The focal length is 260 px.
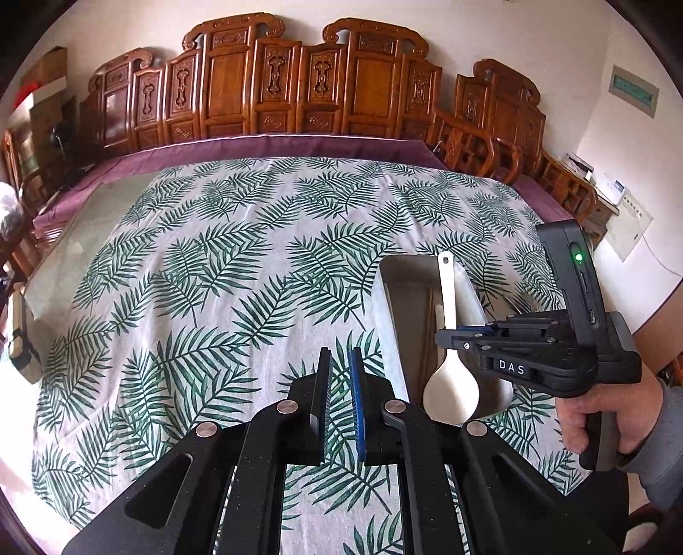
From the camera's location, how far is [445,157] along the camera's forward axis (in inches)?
39.61

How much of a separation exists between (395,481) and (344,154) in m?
1.011

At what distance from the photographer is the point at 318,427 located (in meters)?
0.075

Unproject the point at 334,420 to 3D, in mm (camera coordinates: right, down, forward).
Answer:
(-7, 128, 238)

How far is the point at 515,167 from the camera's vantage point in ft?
2.404

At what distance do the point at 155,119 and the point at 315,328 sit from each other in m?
1.438

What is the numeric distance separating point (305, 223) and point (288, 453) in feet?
1.312

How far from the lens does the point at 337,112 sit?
103.8 cm

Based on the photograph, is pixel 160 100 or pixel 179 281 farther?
pixel 160 100

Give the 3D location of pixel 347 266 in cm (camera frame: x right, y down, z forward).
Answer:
(0.9, -3.4, 37.4)

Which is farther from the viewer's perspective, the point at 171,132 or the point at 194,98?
the point at 171,132

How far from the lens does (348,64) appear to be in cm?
89.0

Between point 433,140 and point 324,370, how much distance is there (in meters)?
1.354

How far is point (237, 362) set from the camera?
0.865 feet

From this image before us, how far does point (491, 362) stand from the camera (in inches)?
6.09

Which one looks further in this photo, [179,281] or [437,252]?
[437,252]

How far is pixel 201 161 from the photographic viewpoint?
32.30 inches
